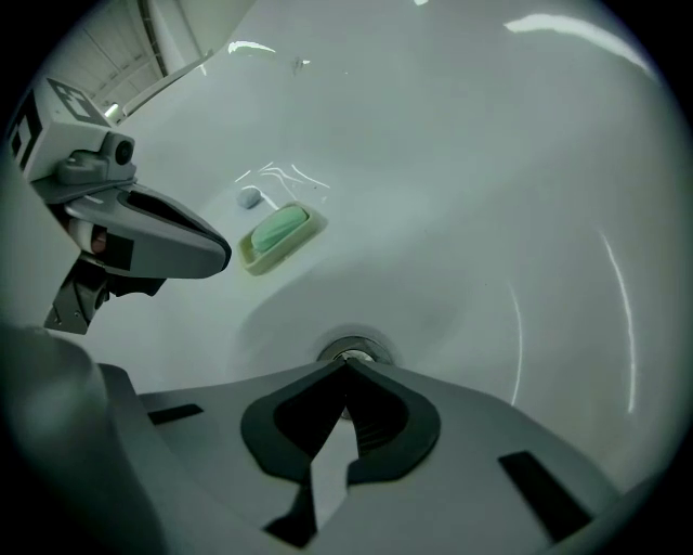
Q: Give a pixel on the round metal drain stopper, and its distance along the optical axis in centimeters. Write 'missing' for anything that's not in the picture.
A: (354, 352), 13.2 cm
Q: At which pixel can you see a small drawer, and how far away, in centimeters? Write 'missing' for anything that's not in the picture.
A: missing
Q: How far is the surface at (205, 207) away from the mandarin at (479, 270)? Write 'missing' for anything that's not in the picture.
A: missing
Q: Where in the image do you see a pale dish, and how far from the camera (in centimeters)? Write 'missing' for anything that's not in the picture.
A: (280, 234), 20.1 cm
